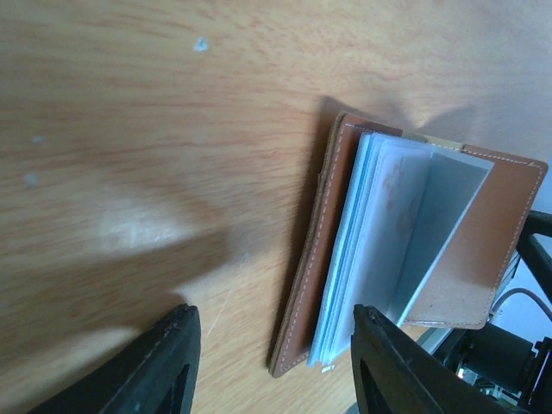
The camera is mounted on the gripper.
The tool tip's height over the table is 1.9 cm.
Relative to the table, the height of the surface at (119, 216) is 0.0 cm.
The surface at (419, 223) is 2.2 cm above the table.
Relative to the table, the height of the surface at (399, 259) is 2.0 cm.
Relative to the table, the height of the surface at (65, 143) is 0.0 cm.
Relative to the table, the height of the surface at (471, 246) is 3.3 cm.
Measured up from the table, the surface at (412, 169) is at 2.0 cm.
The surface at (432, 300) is 2.5 cm above the table.
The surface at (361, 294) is 1.7 cm above the table.
